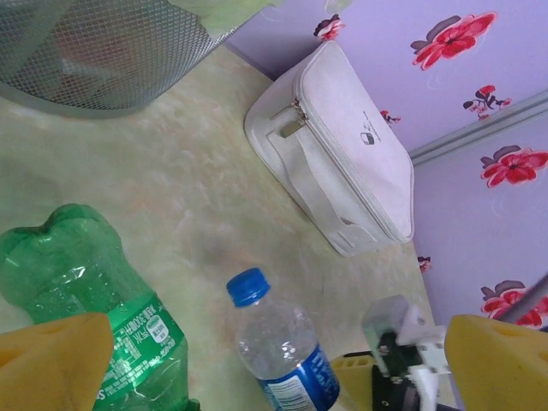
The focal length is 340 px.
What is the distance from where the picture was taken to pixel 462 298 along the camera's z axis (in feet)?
2.259

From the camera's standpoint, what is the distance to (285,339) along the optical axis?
24.0 centimetres

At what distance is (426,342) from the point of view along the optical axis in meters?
0.205

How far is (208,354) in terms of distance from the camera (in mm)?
269

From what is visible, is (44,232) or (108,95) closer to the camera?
(44,232)

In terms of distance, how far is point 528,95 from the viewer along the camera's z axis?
657 millimetres

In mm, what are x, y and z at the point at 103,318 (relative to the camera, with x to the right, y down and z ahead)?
(-46, 31, 90)

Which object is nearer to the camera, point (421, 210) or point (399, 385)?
point (399, 385)

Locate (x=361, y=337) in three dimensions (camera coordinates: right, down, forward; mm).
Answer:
(116, 176, 443)

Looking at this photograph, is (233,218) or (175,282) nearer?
(175,282)

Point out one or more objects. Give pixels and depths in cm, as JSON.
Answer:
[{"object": "green bottle", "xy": [86, 292], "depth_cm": 16.8}]

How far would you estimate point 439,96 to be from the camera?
634 mm

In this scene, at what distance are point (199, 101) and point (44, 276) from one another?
25.5cm

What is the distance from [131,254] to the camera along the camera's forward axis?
0.824 feet

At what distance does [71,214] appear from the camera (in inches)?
7.10

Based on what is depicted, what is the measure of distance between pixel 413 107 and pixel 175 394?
646mm

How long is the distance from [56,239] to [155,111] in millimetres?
182

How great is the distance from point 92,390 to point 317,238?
1.225ft
